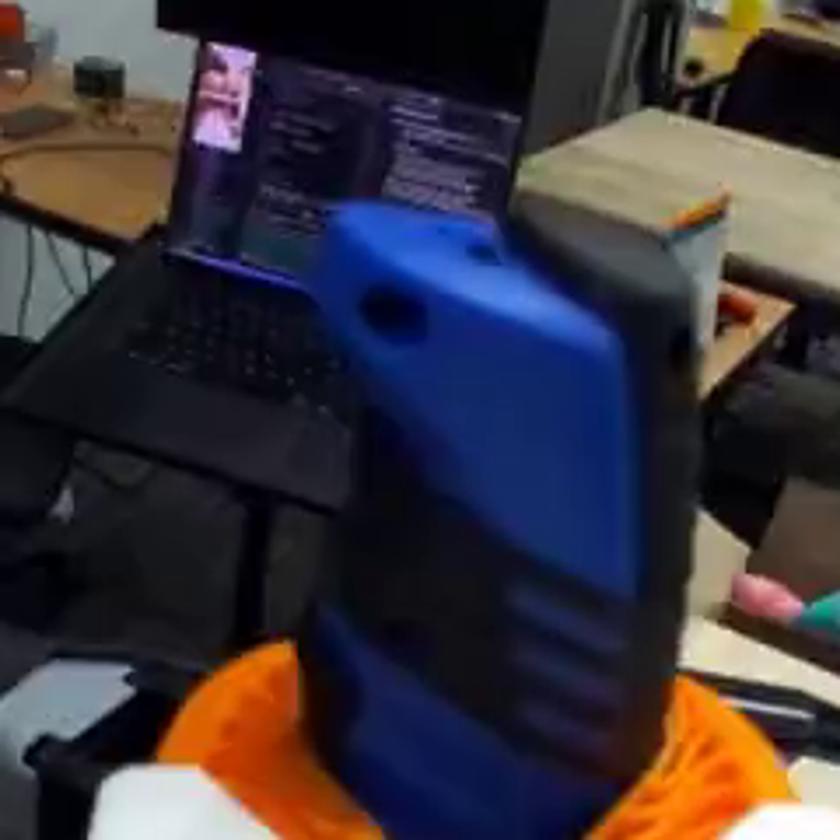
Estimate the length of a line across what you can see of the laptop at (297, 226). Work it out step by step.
True span: about 37.2 cm
Edges: (168, 460), (378, 80)
Span in the image = sqrt((378 - 168)^2 + (460 - 80)^2) = 434 px
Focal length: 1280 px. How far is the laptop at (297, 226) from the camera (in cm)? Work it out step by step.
Distance from the camera = focal length * true span / span in the image = 1280 * 37.2 / 434 = 109.7 cm
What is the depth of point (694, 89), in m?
3.586
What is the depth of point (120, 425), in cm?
102.5
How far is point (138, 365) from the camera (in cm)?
107.5
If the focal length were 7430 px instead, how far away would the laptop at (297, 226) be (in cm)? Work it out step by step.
Distance from the camera = focal length * true span / span in the image = 7430 * 37.2 / 434 = 636.9 cm
